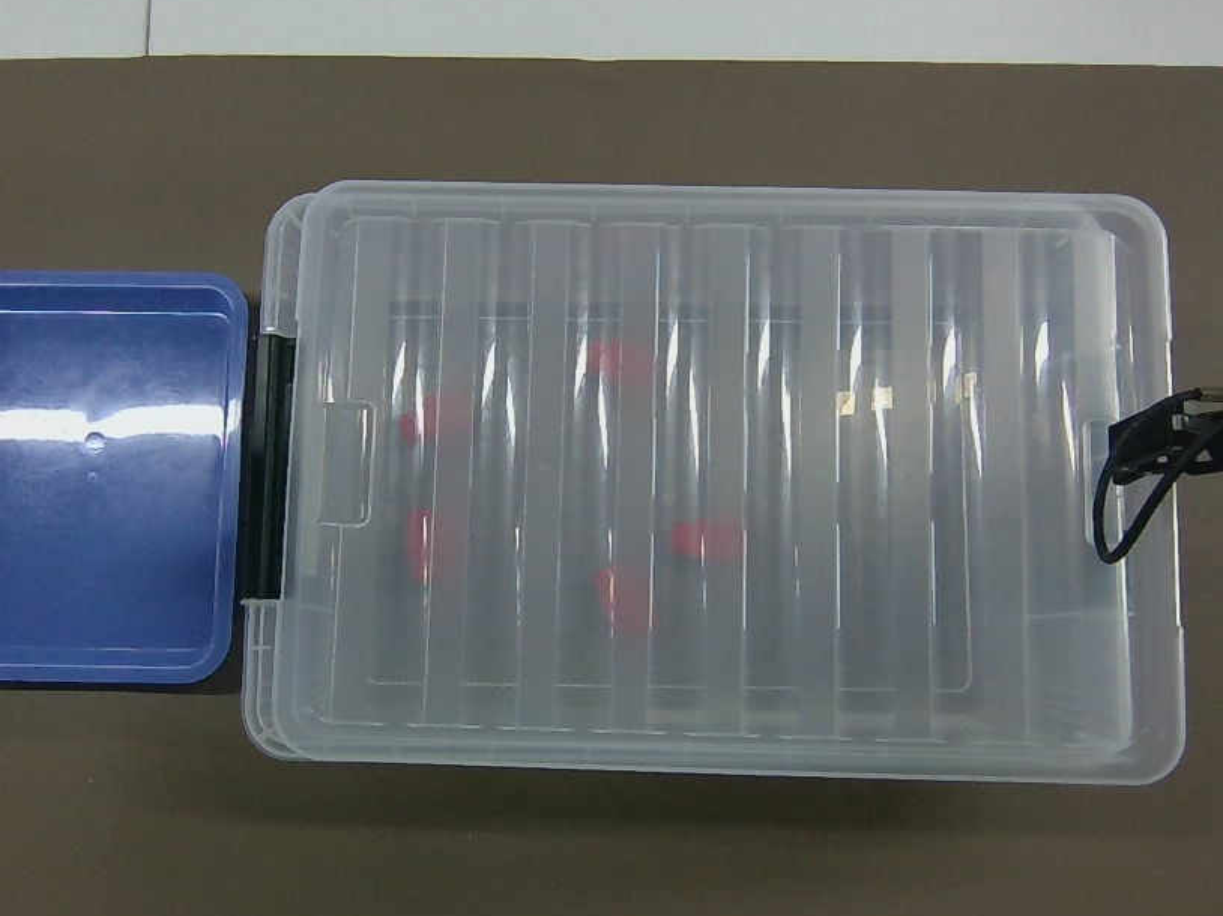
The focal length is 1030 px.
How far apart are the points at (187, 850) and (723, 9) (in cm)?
84.2
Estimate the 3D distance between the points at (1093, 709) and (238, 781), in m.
0.637
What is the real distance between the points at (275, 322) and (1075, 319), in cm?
54.2
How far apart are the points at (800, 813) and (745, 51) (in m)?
0.650
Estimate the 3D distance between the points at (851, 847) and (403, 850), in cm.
35.8
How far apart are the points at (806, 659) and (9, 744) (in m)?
0.637
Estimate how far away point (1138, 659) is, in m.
0.661
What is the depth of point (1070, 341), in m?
0.699
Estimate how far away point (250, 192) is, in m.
0.888
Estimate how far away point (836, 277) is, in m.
0.692
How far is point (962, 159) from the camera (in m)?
0.889
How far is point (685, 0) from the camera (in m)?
0.913
